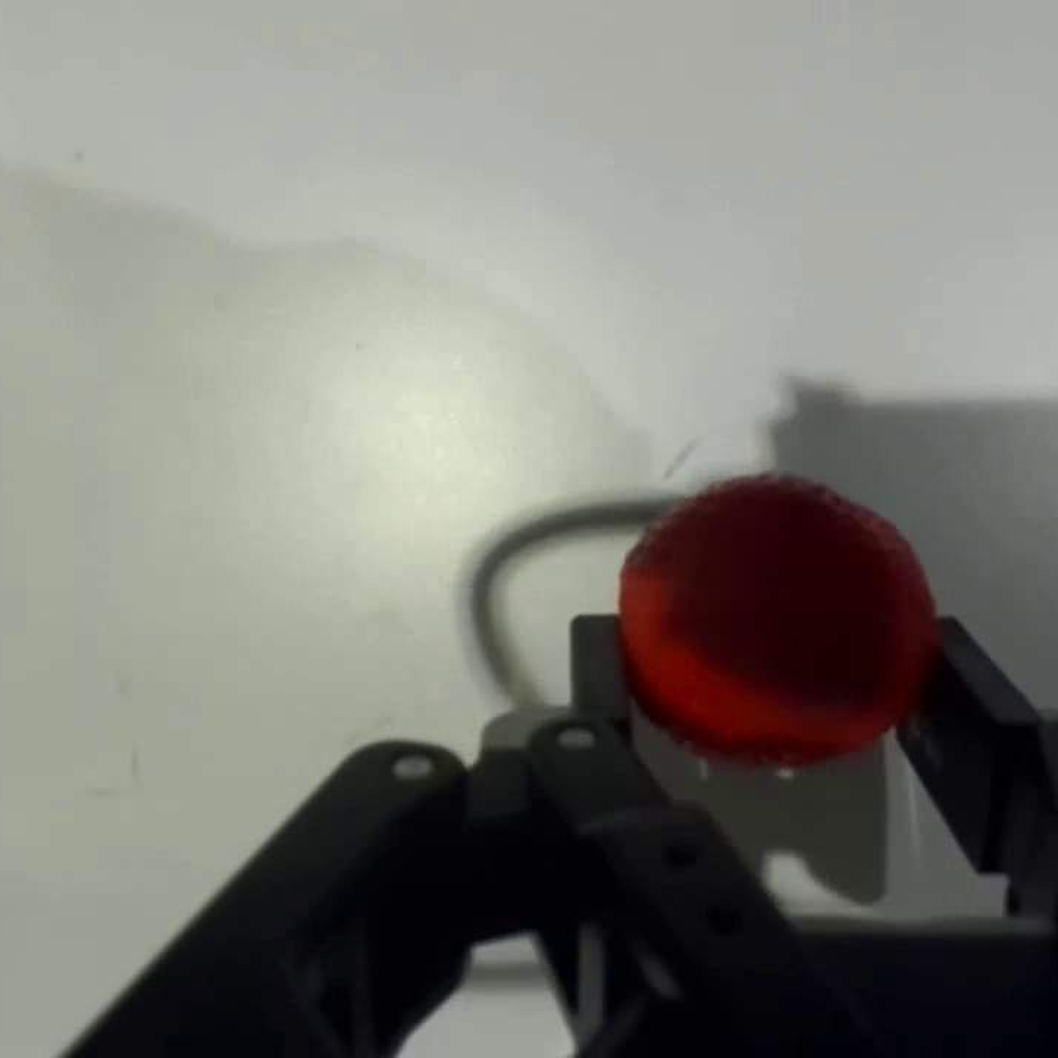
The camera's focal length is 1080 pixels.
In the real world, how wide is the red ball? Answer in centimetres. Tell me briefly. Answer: The breadth of the red ball is about 4.3 cm.
